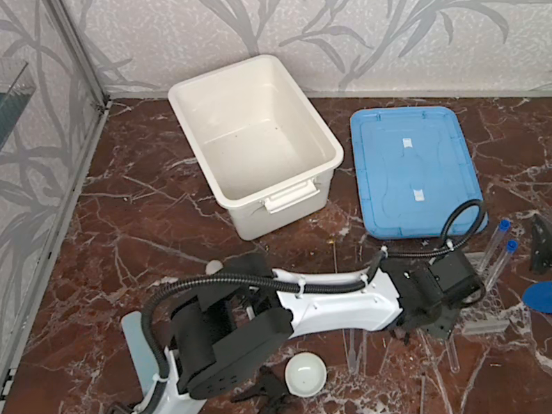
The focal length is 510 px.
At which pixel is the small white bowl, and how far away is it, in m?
(305, 372), 0.825 m
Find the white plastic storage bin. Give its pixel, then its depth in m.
(271, 157), 1.118 m
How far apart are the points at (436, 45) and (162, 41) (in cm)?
62.7
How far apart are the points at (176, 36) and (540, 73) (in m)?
0.868
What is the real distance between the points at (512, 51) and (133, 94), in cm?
91.5
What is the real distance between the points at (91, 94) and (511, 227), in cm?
99.3
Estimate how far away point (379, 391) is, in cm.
81.7
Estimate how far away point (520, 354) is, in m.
0.857
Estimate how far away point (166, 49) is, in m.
1.174
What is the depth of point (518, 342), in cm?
86.8
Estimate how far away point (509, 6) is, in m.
1.099
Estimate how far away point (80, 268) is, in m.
0.959
